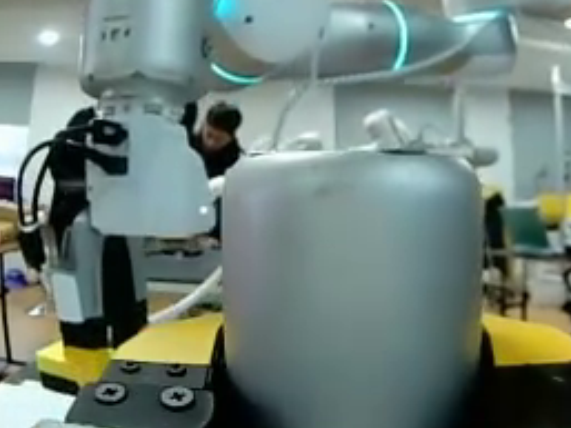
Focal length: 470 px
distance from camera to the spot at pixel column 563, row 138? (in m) 4.24
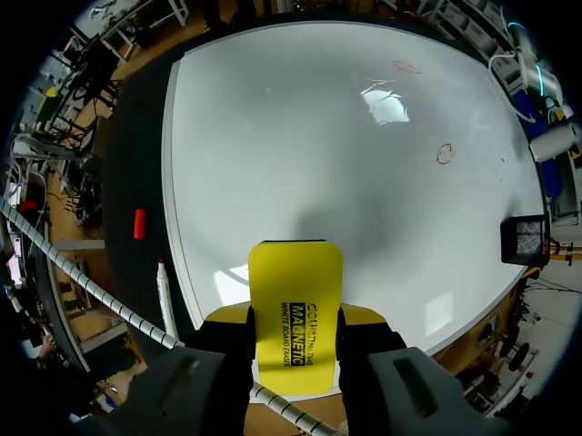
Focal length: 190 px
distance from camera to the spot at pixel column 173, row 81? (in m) 0.20
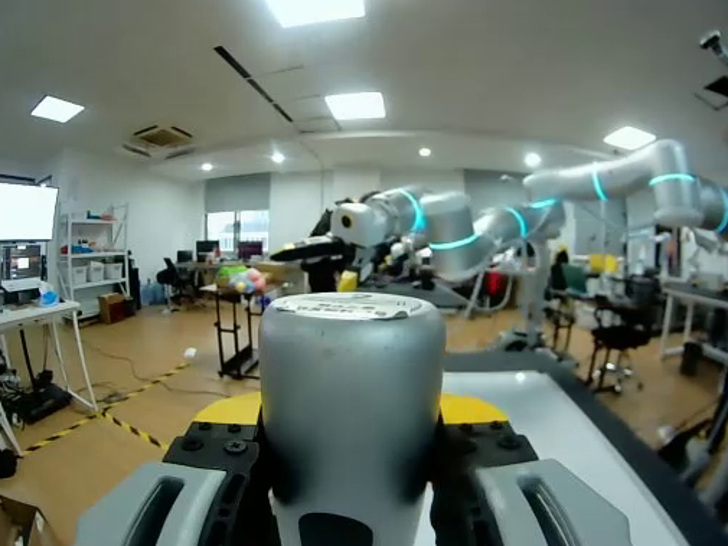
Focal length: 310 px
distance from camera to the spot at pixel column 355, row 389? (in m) 0.07
